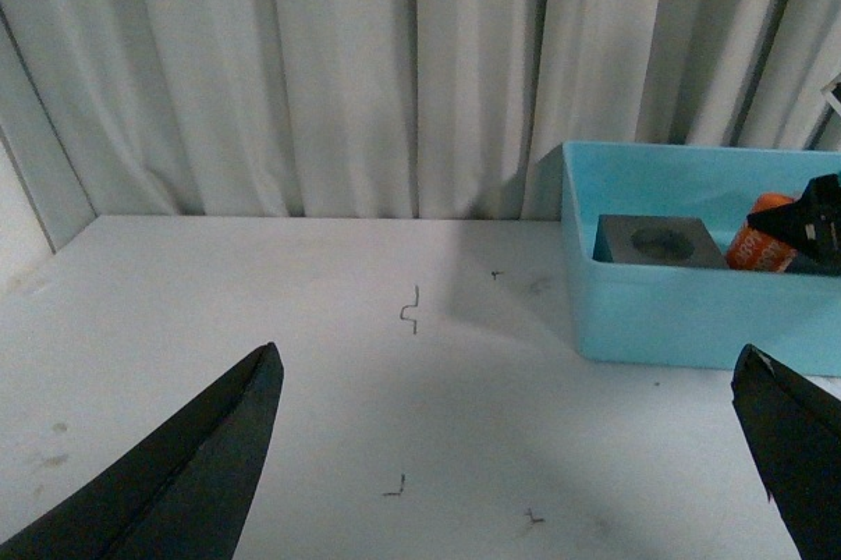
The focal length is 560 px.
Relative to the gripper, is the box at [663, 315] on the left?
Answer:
no
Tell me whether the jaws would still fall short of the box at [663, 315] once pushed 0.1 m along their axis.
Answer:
yes
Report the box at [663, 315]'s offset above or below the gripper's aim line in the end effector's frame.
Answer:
down: 0.195 m
